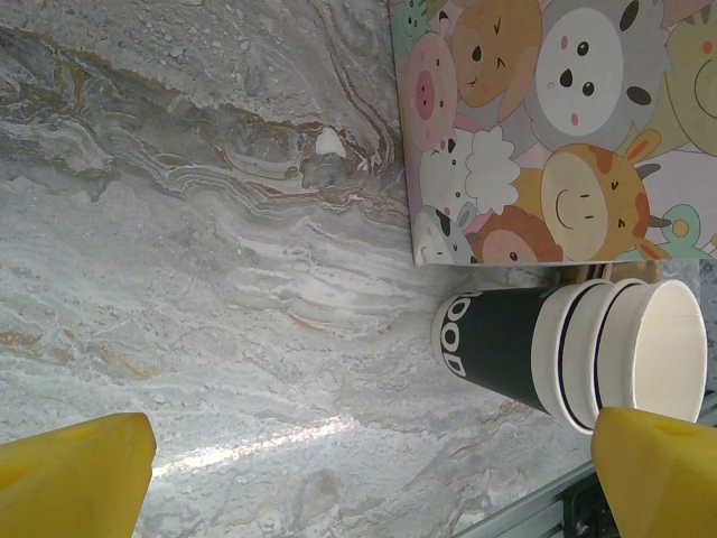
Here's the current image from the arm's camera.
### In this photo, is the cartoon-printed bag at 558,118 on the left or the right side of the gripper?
right

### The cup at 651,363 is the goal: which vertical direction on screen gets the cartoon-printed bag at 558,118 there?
down

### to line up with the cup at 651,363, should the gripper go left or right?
right

